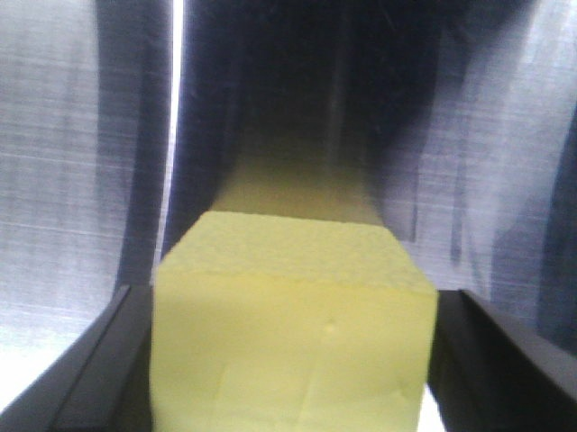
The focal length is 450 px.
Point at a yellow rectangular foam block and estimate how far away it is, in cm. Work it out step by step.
Location: (293, 323)
Endpoints: (154, 320), (432, 333)
Apparent size = √((432 − 154)² + (333 − 320)²) = 278 px
Physical size ≈ 5.2 cm
Distance = focal length × physical size / apparent size = 450 × 5.2 / 278 = 8.4 cm
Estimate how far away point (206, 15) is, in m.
0.134
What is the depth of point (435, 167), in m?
0.140
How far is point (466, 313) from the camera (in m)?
0.097
